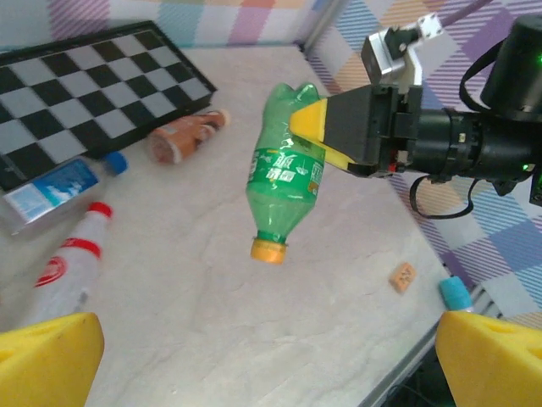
Does the TCP fall short of the green bottle at <286, 174> after 80 millimetres along its heading? (Y/N) Y
Does the TCP fall short of the brown bottle at <181, 136> after 1000 millimetres along its heading? (Y/N) N
Does the TCP fall short of the red-capped bottle at <63, 263> after 480 millimetres along its heading? (Y/N) N
Does the TCP fall short of the blue-capped bottle at <56, 191> after 190 millimetres along its heading? (Y/N) Y
From the wrist camera, does the green bottle at <286, 174> show up left or right of the gripper? Pretty sure it's right.
